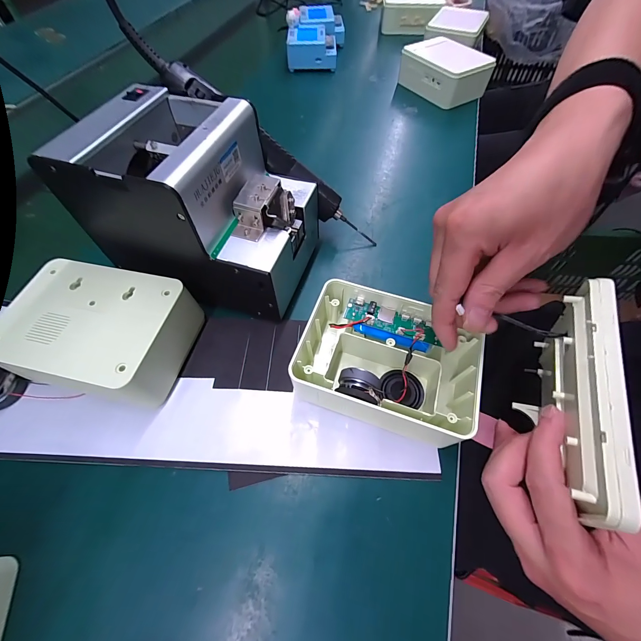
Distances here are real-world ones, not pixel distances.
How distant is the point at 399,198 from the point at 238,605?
17.69 inches

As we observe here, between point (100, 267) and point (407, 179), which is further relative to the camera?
point (407, 179)

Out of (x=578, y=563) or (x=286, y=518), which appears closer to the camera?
(x=578, y=563)

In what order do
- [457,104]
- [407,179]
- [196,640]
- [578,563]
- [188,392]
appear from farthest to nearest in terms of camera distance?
1. [457,104]
2. [407,179]
3. [188,392]
4. [196,640]
5. [578,563]

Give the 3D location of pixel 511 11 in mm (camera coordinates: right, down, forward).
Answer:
(578, -932, 921)

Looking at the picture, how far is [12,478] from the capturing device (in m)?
0.240

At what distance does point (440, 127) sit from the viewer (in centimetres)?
52.7

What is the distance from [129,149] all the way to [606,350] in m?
0.367

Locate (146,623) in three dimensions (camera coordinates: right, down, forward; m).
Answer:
(-0.111, 0.194, 0.195)

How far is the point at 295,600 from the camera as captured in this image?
0.664 feet

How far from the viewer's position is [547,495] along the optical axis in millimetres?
169

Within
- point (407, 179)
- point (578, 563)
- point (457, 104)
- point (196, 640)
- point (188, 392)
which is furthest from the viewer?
point (457, 104)

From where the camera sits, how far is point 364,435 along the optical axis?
25.6cm

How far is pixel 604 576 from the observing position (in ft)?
0.506

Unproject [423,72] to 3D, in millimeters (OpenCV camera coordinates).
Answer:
(181, -437, 538)

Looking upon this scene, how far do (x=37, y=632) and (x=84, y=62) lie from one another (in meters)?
1.035

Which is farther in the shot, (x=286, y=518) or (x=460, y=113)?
(x=460, y=113)

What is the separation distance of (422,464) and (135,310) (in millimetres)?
266

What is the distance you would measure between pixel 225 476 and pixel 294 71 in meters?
0.733

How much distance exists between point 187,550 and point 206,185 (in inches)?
10.44

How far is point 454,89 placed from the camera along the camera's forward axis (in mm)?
525

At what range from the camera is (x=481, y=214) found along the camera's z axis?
0.178 m

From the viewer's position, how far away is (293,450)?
247 mm
